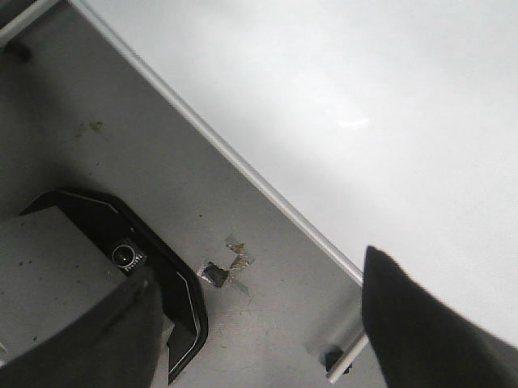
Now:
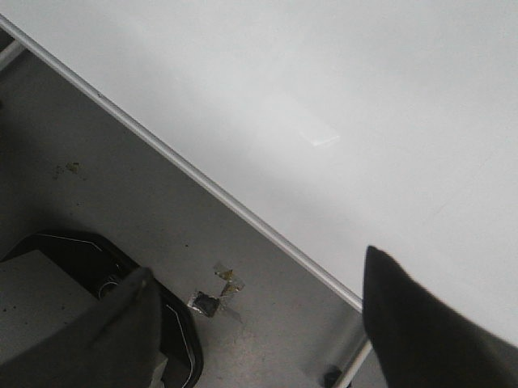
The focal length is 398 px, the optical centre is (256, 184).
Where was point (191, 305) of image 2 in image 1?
[200, 274]
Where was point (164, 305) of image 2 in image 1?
[175, 272]
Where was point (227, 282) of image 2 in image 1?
[238, 255]
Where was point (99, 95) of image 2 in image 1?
[130, 55]
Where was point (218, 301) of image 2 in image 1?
[228, 272]
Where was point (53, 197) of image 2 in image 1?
[74, 155]
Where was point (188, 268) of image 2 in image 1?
[201, 238]
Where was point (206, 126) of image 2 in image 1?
[238, 95]
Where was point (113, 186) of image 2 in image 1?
[133, 149]
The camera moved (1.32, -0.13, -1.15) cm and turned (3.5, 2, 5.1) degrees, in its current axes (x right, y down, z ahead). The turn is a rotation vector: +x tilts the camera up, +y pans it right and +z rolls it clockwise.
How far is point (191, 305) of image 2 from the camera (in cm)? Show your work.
Same point in image 1: (200, 274)
Lens distortion: small
Without the rotation = (200, 274) rotated by (-3.5, -2, -5.1) degrees = (194, 306)
Shift in x = 194 − 191 = 3 px, too small to triangulate
Estimated depth ≈ 111.6 cm
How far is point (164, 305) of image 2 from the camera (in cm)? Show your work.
Same point in image 1: (175, 272)
Lens distortion: small
Without the rotation = (175, 272) rotated by (-3.5, -2, -5.1) degrees = (168, 306)
Shift in x = 168 − 164 = 4 px, too small to triangulate
Estimated depth ≈ 101.1 cm
